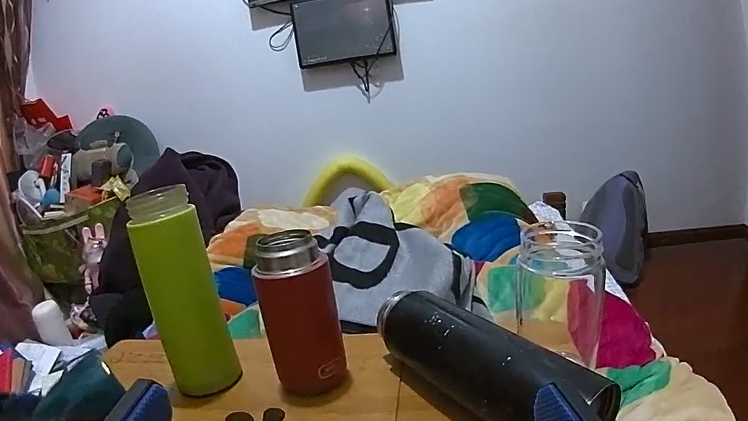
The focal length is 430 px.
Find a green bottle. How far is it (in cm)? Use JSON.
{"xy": [183, 304], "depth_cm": 33.3}
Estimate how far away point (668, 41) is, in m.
1.38
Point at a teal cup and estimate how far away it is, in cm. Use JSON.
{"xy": [80, 388], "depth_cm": 26.7}
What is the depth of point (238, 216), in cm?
110.5
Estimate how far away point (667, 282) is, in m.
1.52
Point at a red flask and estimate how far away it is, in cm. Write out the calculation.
Location: (300, 316)
Opposite edges: (262, 321), (336, 305)
Span in the image = √((336 - 262)² + (321 - 305)²) = 76 px
Actual span ≈ 5.9 cm
Depth = focal length · actual span / span in the image = 430 · 5.9 / 76 = 33.4 cm
